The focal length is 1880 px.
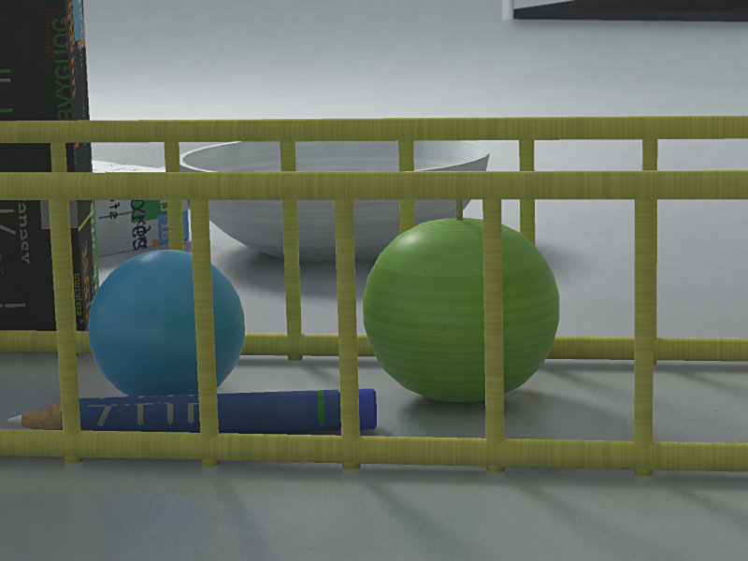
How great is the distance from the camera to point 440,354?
2.129ft

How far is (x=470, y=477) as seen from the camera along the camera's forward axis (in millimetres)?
592

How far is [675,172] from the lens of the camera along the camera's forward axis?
56.9cm

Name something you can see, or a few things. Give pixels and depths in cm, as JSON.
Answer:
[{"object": "marker", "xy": [230, 412], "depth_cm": 63.9}]

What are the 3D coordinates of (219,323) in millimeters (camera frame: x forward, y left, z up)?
(663, 55, -15)

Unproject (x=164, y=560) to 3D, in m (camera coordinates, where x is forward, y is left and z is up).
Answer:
(0.525, 0.059, -0.078)

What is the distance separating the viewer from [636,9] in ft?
8.611

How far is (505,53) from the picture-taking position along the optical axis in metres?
2.131

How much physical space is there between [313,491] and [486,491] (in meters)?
0.054

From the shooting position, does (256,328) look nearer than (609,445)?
No

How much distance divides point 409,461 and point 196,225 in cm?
10.1

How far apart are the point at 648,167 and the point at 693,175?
14.3 centimetres

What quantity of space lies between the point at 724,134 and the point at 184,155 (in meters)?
0.359

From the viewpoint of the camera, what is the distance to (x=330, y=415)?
64.0 cm

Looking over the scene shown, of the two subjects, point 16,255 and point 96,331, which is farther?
point 16,255

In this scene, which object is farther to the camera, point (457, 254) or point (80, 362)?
point (80, 362)

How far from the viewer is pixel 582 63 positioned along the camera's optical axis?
199.1cm

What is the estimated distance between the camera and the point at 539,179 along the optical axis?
1.882 ft
